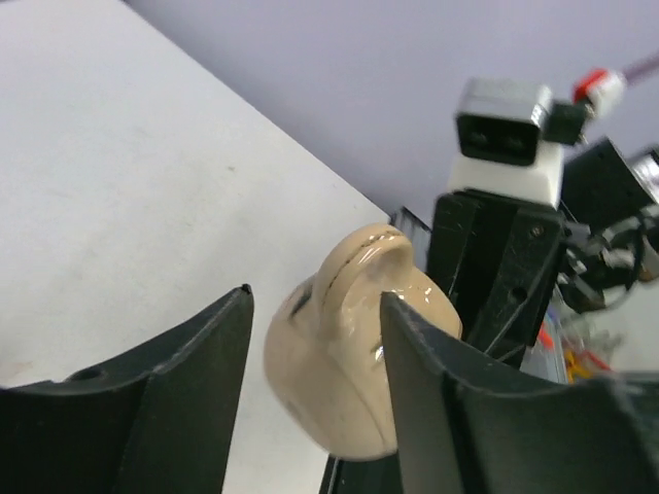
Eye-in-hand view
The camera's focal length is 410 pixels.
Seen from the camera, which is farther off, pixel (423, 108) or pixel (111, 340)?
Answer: I'd go with pixel (423, 108).
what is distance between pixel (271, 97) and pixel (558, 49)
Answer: 19.9 inches or so.
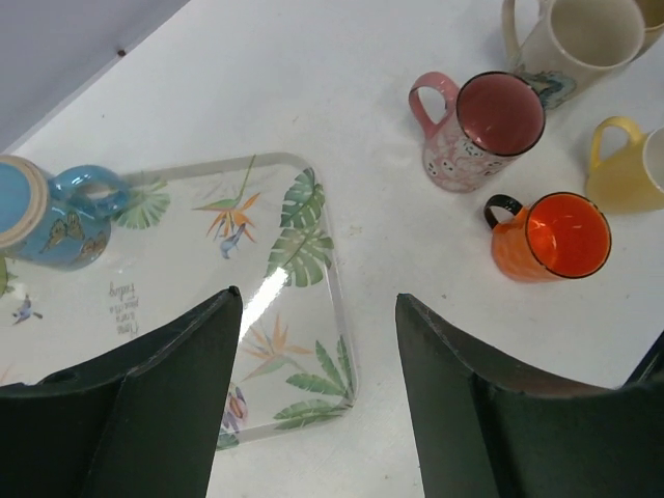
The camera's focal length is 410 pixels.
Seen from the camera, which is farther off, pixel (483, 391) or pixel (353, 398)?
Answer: I'd go with pixel (353, 398).
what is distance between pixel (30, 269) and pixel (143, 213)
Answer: 5.2 inches or so.
